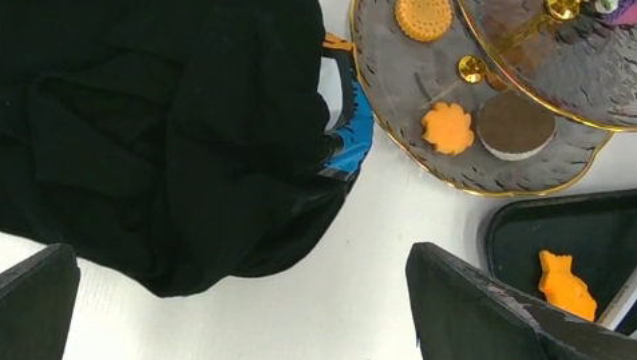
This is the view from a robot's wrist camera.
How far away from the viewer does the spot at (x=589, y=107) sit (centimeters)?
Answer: 37.0
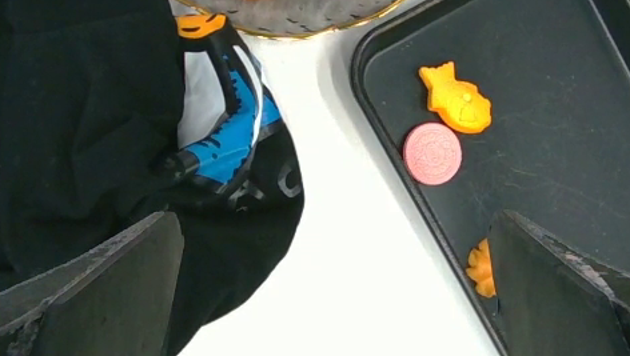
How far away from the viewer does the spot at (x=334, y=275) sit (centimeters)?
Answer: 39.9
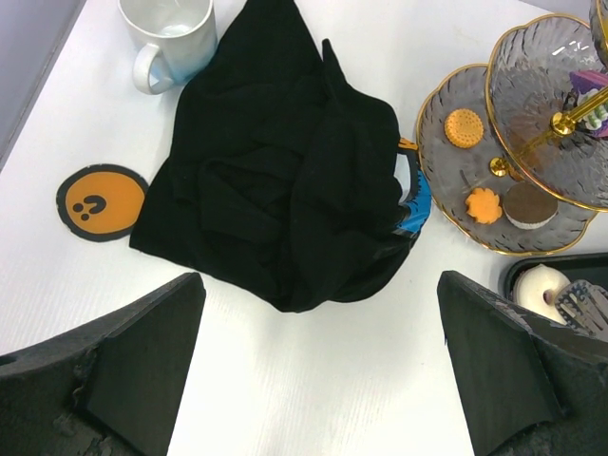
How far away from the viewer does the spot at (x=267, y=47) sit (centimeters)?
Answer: 47.1
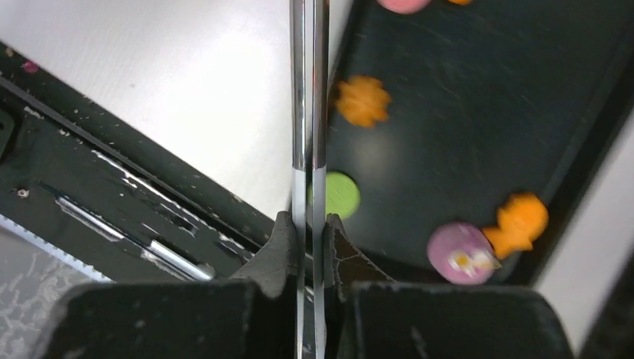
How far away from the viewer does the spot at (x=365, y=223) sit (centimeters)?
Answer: 31.8
